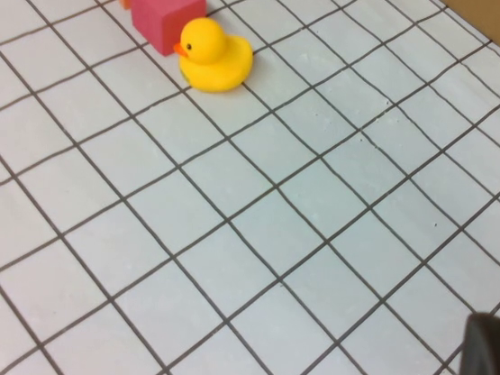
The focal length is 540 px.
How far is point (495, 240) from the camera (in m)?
0.359
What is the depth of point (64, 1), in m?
0.396
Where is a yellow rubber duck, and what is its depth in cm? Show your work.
Position in the image: (214, 59)
Edge pixels: (181, 40), (245, 78)
Size in the image = sqrt((245 - 181)**2 + (78 - 40)**2) = 74 px
Actual size ~ 4.9 cm
Distance from the camera = focal length * actual size / size in the image = 540 * 4.9 / 74 = 35.8 cm
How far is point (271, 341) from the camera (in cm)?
29.9
